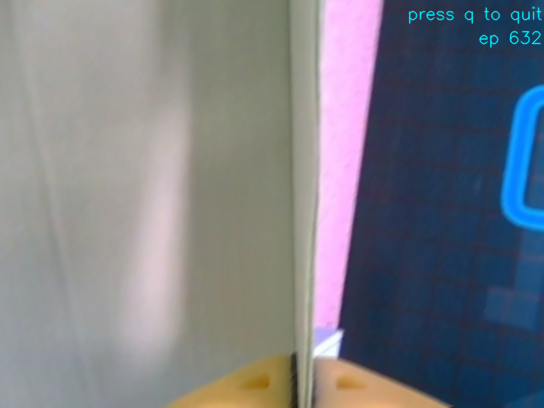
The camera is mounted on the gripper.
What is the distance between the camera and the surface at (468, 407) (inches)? The surface at (468, 407) sits about 19.0 inches away.
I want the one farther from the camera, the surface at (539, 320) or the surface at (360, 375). The surface at (539, 320) is further away.
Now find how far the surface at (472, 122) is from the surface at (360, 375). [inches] It comes to 17.3 inches.
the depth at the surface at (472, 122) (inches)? That's 18.4 inches.
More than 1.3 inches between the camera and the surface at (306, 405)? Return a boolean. True
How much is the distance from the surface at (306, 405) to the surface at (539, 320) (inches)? I'd say 18.3 inches.
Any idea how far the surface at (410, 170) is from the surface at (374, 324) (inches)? It's about 6.4 inches.
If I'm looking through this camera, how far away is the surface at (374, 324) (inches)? The surface at (374, 324) sits about 20.3 inches away.
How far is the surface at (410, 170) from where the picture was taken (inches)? It's 19.4 inches away.
